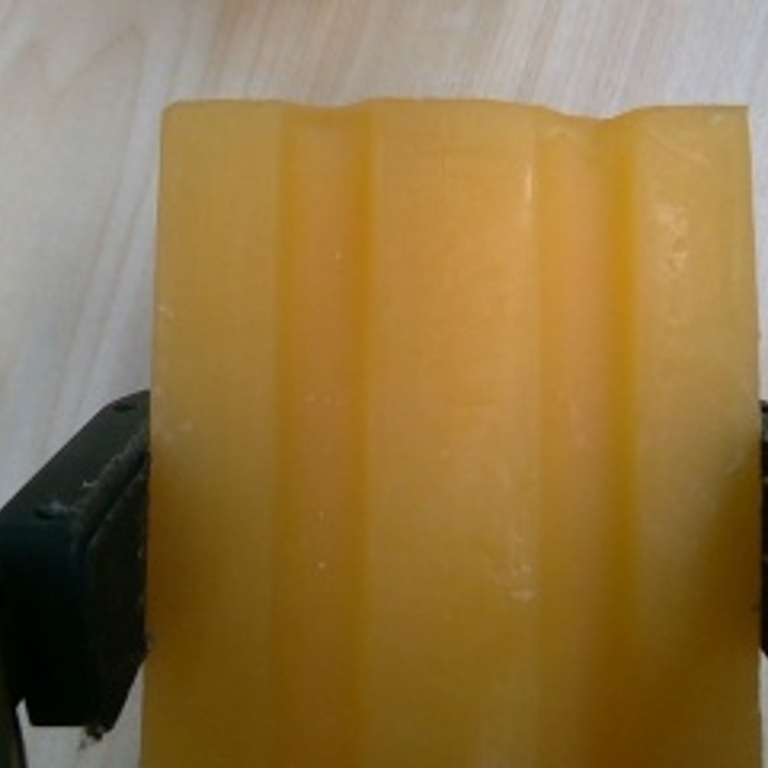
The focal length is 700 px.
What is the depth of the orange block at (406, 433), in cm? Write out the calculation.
True size ≈ 6.7 cm
Endpoints: (152, 433), (760, 433)
Apparent size = 760 - 152 = 608 px
Distance = focal length × true size / apparent size = 700 × 6.7 / 608 = 7.7 cm
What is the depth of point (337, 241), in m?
0.076
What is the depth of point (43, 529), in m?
0.064
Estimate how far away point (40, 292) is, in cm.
14.8
